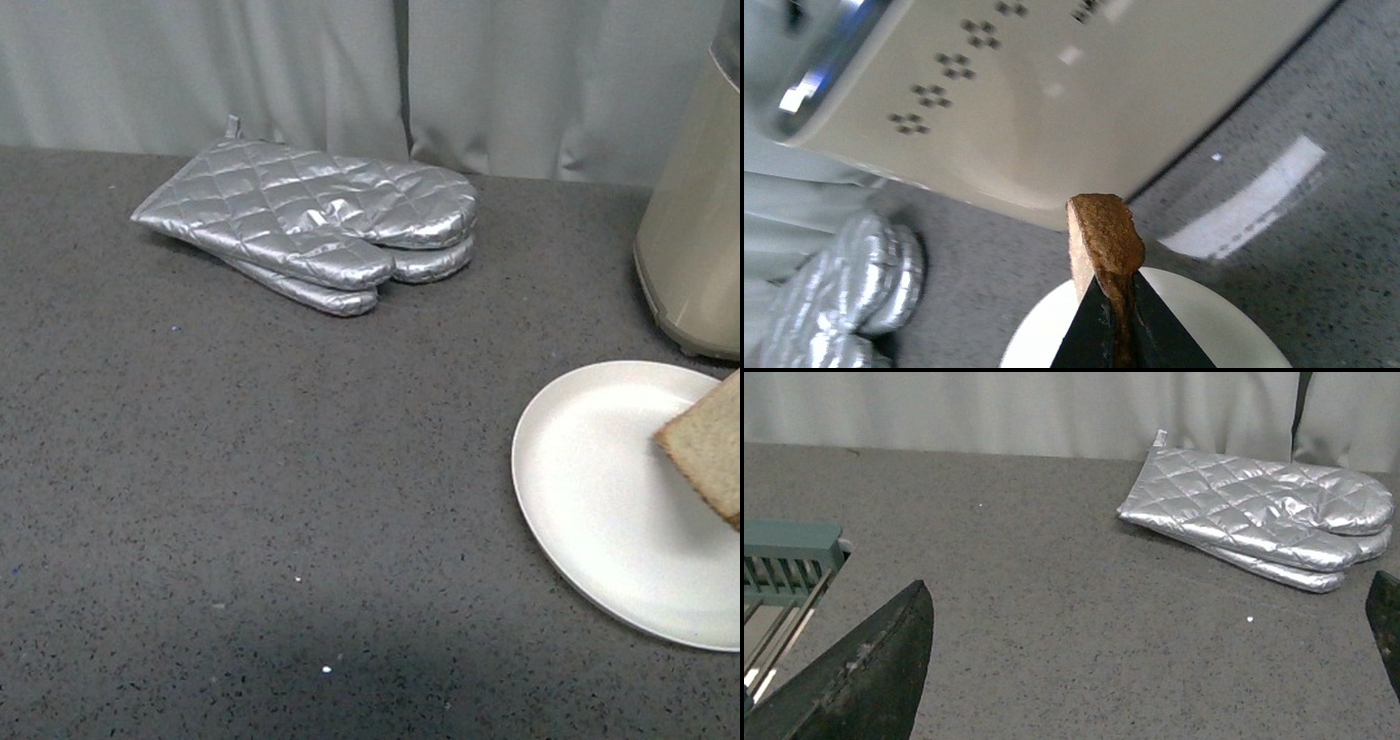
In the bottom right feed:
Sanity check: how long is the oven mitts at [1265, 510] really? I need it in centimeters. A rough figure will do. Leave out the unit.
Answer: 25
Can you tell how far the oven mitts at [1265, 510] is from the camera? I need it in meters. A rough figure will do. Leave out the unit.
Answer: 0.51
